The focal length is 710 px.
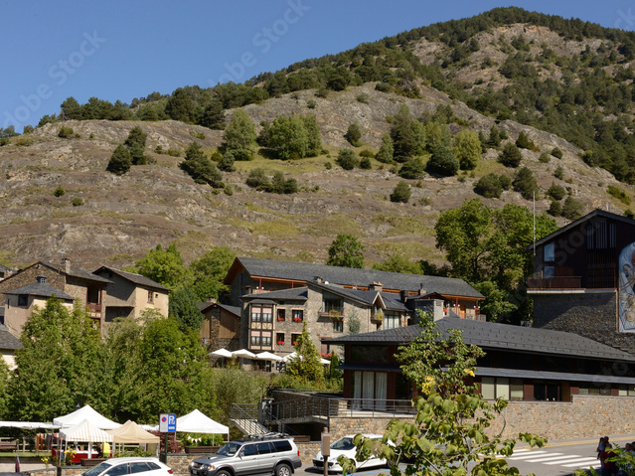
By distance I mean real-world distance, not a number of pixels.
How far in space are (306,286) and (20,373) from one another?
35.7 m

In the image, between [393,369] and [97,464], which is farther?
[393,369]

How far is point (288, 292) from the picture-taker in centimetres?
6798

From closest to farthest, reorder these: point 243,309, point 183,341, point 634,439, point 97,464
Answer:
point 97,464 < point 634,439 < point 183,341 < point 243,309

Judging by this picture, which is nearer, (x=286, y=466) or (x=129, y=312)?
(x=286, y=466)

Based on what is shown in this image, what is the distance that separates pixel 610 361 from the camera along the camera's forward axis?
48.2 meters

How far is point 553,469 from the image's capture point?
28986 mm

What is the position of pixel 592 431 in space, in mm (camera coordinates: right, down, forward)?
(16162, 11405, 41381)

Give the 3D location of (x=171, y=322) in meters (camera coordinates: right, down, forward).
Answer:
(-10.40, 6.03, 49.92)

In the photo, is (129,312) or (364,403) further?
(129,312)

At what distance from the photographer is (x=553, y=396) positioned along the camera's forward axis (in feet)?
139

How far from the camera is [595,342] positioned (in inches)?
2030

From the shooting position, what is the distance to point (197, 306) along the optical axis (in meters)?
76.2

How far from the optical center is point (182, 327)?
69.8 m

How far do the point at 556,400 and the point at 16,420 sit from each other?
31.3 meters

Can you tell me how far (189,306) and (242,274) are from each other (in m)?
7.49

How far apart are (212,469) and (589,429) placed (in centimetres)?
2484

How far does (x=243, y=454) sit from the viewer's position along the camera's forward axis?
27.6 m

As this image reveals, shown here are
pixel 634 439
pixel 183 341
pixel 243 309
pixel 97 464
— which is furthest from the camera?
pixel 243 309

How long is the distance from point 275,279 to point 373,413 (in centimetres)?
3931

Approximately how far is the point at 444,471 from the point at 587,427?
37.9 m

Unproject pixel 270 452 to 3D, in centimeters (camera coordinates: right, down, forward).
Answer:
(-189, 868, 2827)

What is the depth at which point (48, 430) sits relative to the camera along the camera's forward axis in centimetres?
3886
